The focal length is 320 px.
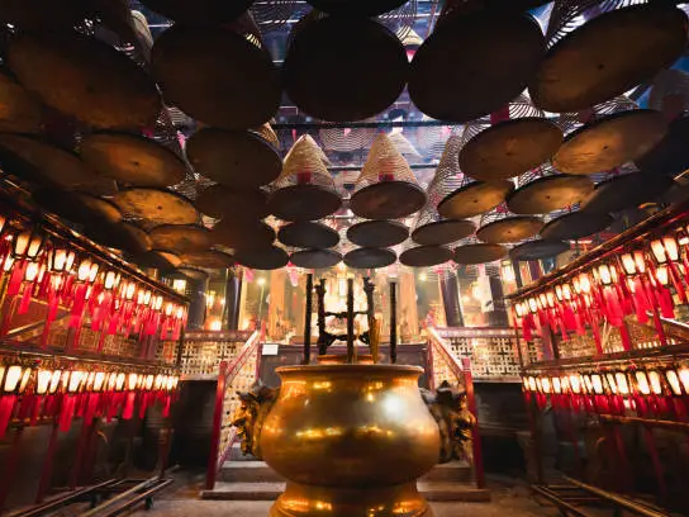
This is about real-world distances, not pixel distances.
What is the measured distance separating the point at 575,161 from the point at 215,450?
7020mm

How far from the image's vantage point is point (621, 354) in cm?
425

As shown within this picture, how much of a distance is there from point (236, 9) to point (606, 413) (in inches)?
255

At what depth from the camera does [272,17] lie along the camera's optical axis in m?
2.95

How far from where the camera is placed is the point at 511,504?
5.27 metres

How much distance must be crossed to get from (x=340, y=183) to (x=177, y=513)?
21.4 ft

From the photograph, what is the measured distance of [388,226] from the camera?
5104 mm

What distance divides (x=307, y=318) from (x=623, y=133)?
3.73 meters

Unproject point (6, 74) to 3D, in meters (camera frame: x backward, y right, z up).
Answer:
(-2.45, -2.77, 1.51)

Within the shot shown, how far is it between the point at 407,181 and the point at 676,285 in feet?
11.4

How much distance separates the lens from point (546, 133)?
10.3 feet

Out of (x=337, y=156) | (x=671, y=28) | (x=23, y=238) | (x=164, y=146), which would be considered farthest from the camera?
(x=337, y=156)

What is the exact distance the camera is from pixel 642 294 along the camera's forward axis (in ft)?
15.0

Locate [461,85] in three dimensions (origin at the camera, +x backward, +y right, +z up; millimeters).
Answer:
(-2552, 912, 1366)

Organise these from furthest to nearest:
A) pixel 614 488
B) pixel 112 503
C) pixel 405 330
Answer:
pixel 405 330 > pixel 614 488 > pixel 112 503

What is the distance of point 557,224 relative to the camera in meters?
5.04

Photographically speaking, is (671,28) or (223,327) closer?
(671,28)

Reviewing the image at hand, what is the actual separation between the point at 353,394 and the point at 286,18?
327 centimetres

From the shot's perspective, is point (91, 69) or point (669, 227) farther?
point (669, 227)

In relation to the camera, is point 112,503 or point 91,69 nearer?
point 91,69

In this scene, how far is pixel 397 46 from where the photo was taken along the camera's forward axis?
2.20 meters

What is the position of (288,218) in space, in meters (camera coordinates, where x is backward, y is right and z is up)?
(-4.66, -0.85, 0.59)

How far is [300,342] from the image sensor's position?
11285 millimetres
